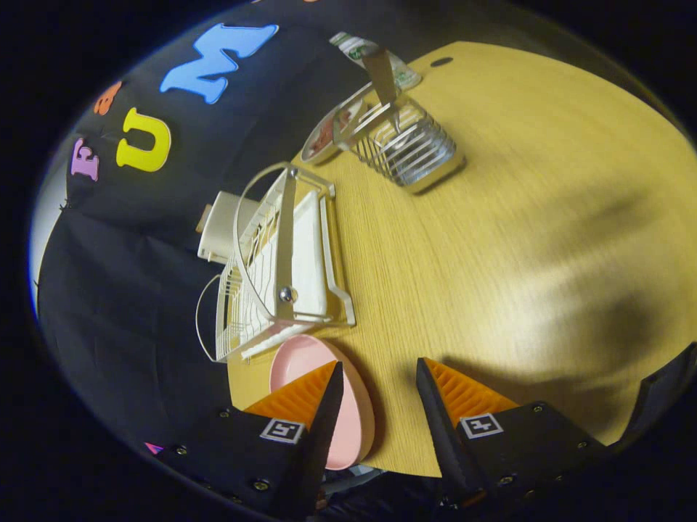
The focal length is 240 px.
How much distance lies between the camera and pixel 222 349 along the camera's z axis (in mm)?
462

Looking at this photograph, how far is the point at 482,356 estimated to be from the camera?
0.414 ft

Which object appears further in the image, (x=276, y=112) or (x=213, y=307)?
(x=213, y=307)

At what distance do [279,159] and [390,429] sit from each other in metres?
0.808

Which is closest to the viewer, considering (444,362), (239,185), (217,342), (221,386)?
(444,362)

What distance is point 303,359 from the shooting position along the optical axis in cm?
27.1

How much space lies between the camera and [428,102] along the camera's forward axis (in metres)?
0.272

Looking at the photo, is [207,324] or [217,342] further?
[207,324]

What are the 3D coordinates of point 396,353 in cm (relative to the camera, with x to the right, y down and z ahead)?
(3.9, 8.9, 18.3)

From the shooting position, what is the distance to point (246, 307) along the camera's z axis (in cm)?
51.6

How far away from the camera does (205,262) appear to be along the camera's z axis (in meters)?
1.132

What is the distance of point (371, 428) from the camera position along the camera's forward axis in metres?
0.151

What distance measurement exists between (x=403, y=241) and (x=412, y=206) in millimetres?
42

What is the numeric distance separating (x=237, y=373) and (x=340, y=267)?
0.539 metres

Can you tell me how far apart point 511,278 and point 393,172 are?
15.0cm

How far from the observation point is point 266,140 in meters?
0.618

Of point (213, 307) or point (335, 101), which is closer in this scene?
point (335, 101)

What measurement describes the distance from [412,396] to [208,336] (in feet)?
3.808

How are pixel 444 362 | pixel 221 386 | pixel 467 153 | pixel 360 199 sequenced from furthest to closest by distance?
pixel 221 386
pixel 360 199
pixel 467 153
pixel 444 362

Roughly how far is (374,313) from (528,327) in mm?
139

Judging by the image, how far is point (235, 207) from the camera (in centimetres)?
65.2

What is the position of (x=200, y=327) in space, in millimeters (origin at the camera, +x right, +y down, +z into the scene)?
(-751, 361, 981)

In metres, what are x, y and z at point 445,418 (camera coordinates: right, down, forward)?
(0.035, 0.070, 0.067)
